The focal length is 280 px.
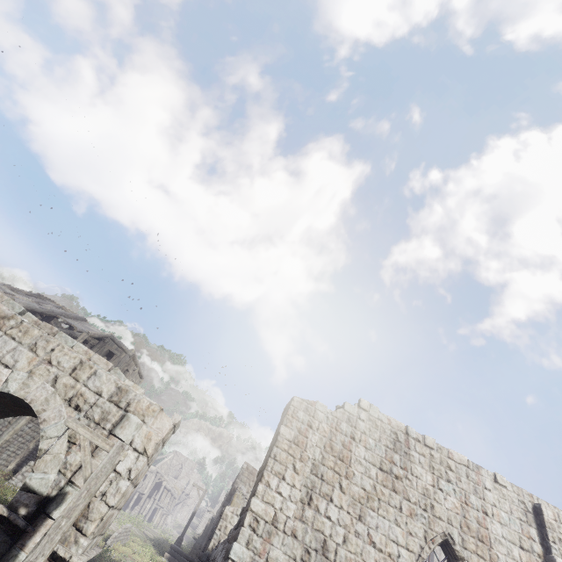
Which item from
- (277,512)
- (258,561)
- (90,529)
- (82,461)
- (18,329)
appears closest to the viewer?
(82,461)

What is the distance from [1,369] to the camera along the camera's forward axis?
805cm

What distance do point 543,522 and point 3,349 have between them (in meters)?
18.7

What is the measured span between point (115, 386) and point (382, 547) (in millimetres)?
9497

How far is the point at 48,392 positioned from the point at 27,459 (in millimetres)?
16017

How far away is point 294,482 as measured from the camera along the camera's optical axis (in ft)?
28.5

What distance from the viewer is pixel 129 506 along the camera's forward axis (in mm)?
37062

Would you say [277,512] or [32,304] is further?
[32,304]

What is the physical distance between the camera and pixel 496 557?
352 inches

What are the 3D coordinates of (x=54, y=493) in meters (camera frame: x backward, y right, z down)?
(-6.98, -5.62, 5.27)

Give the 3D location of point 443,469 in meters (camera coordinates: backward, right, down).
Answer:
(-10.35, 5.97, 6.94)

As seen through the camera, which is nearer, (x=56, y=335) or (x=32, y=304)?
(x=56, y=335)

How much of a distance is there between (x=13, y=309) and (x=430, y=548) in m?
15.4

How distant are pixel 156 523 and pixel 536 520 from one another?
215 feet

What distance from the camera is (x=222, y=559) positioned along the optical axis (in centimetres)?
1063

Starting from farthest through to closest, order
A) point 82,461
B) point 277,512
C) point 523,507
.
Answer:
point 523,507
point 277,512
point 82,461

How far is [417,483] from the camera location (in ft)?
32.3

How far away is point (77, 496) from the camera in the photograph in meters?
5.62

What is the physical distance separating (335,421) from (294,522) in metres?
3.31

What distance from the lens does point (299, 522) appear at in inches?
328

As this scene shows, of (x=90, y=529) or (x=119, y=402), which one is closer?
(x=90, y=529)

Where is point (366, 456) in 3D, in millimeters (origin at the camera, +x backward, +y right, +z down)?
(-9992, 3044, 6230)

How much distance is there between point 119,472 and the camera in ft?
24.9
